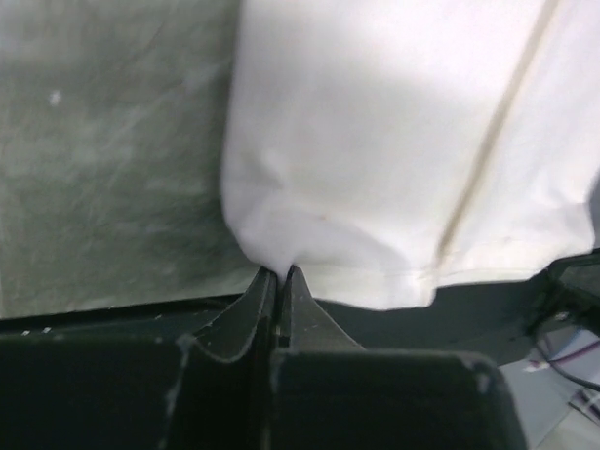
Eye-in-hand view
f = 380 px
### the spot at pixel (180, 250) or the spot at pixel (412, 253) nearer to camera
The spot at pixel (180, 250).

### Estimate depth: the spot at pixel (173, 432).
About 3.4 cm.

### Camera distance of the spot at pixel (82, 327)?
About 15.0 cm.

